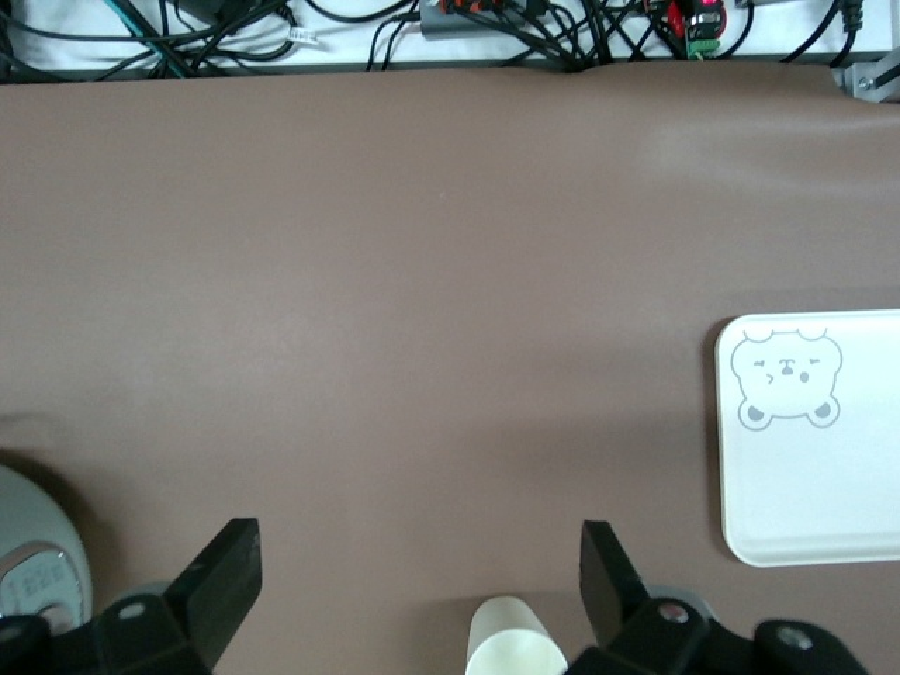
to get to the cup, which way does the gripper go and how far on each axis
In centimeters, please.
right 5.2, down 17.9, forward 22.0
